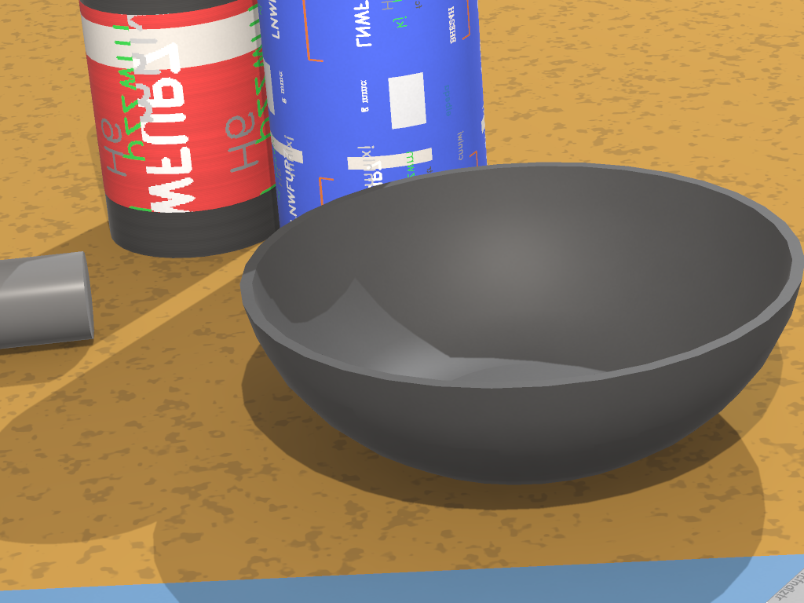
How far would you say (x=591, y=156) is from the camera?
719mm

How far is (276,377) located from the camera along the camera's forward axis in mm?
583

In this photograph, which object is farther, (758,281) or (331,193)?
(331,193)

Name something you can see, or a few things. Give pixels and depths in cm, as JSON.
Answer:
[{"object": "bowl", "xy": [524, 314], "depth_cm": 58.5}]

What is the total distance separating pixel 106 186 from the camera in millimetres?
673

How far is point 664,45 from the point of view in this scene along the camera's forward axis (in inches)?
32.35

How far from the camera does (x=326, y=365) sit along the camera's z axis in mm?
486

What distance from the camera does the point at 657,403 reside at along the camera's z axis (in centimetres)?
47.9

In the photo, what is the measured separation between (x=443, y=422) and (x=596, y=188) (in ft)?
0.424

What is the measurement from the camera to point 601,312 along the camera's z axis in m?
0.580

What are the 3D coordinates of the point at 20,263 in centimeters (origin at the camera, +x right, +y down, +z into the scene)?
(-10.5, -1.1, 60.2)

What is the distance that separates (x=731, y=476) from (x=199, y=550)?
0.416 feet

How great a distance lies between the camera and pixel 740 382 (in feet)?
1.636

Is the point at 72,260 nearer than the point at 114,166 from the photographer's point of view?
Yes

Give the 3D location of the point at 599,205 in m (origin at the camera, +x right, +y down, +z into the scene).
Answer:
(0.053, -0.026, 0.586)

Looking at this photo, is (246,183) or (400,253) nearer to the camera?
(400,253)

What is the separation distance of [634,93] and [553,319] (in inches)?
8.28

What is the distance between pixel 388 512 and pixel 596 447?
0.186 feet
